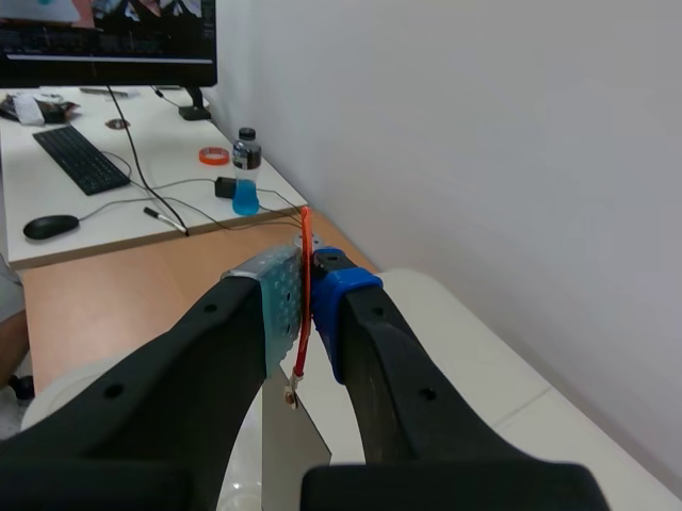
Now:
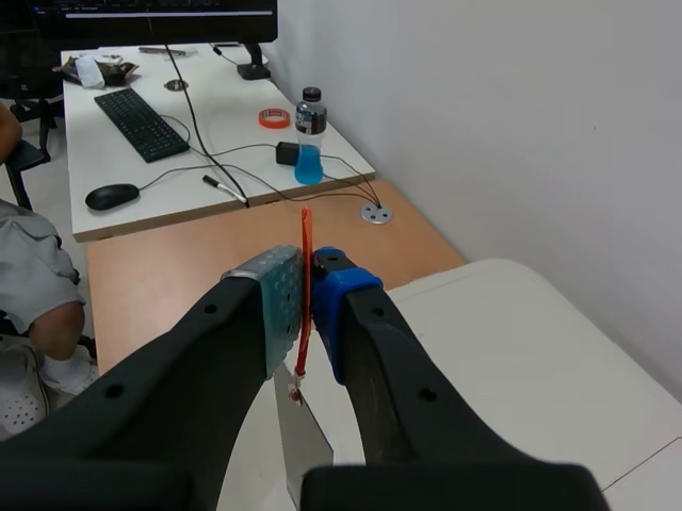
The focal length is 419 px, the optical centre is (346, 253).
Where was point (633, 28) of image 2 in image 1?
[494, 86]
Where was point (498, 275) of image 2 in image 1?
[402, 282]
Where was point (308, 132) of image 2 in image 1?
[244, 167]
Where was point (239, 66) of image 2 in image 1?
[180, 108]
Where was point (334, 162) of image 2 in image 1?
[269, 195]
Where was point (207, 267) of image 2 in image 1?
[146, 291]
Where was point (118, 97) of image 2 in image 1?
[58, 134]
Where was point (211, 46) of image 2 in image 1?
[153, 89]
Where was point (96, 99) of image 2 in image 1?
[34, 135]
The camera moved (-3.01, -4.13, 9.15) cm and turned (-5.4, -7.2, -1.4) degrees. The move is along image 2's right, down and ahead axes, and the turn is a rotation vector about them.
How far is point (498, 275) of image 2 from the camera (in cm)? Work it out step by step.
Match in image 1: (402, 282)
Lens distortion: small
With the camera's turn undone = (402, 282) rotated by (5.4, 7.2, 1.4) degrees = (456, 245)
Disparity in x = 456 - 498 = -42 px
Pixels from centre = 456 - 346 = 110 px
Depth = (focal length × move right - pixels from centre × move ahead) / disparity = (419 × (-3.01) - 110 × 9.15) / (-42) = (-1261.19 - 1006.5) / (-42) = -2267.69 / (-42) = 54.0 cm
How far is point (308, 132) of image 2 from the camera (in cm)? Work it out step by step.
Match in image 1: (244, 167)
Lens distortion: small
With the camera's turn undone = (244, 167) rotated by (5.4, 7.2, 1.4) degrees = (299, 125)
Disparity in x = 299 - 308 = -9 px, too small to triangulate
Depth by eye ≈ 93.6 cm
